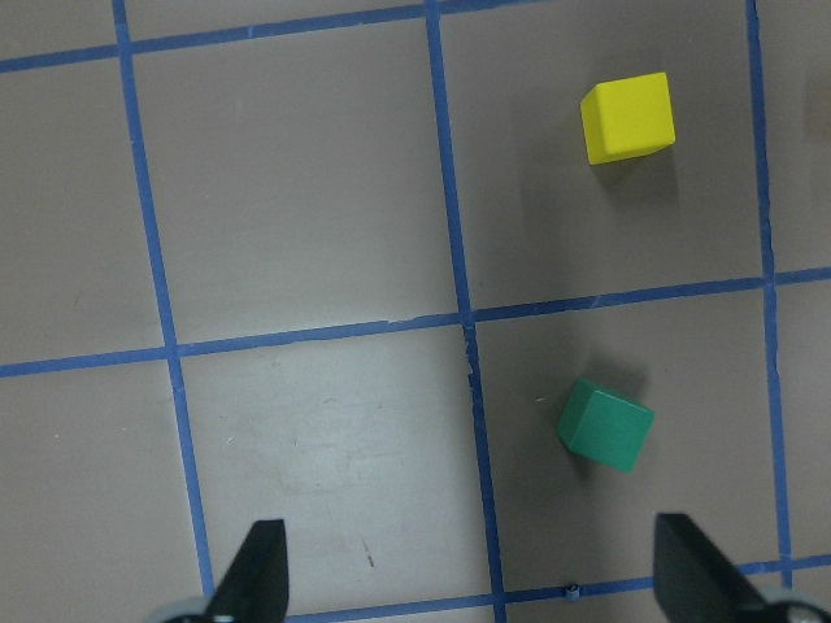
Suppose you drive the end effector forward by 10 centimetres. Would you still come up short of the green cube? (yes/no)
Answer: yes
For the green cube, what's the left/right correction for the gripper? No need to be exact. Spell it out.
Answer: thirteen centimetres right
